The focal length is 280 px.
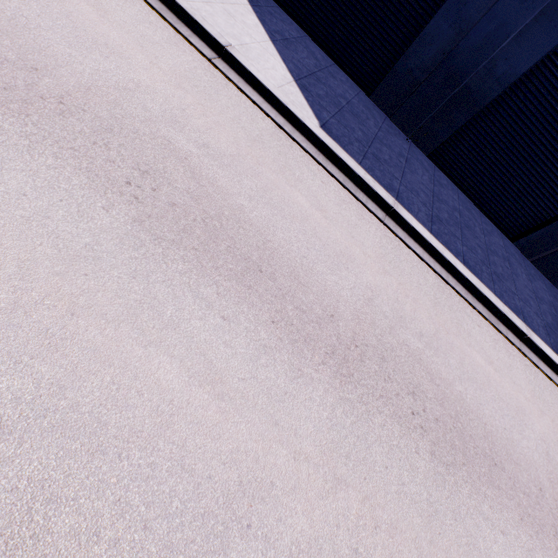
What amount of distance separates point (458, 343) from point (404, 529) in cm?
376

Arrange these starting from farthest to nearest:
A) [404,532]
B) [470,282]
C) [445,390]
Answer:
[470,282] → [445,390] → [404,532]

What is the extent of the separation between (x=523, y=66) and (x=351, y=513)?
38.7 feet

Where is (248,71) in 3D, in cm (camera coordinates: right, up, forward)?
(-65, 440, 590)

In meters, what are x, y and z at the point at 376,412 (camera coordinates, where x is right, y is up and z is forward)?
(1.31, -1.81, 3.77)

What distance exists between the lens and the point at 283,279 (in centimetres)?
401

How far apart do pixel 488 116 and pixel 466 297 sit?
22.1 ft

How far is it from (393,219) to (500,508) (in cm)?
551

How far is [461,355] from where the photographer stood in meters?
5.62

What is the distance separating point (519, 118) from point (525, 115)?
150mm

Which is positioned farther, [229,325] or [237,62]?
[237,62]

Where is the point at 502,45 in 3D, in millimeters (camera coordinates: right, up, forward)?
(6265, 6534, 7816)

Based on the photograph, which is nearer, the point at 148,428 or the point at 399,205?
the point at 148,428

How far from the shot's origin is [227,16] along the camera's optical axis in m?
6.64

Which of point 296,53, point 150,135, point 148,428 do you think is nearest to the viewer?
point 148,428

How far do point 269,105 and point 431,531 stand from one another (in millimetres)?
7647

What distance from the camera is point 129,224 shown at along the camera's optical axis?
10.3 ft

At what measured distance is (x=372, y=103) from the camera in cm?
974

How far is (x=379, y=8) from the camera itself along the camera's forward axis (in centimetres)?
866

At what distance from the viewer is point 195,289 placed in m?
3.21

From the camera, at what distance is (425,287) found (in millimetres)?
6148

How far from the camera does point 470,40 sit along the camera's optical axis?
26.2 ft

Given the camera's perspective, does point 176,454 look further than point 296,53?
No
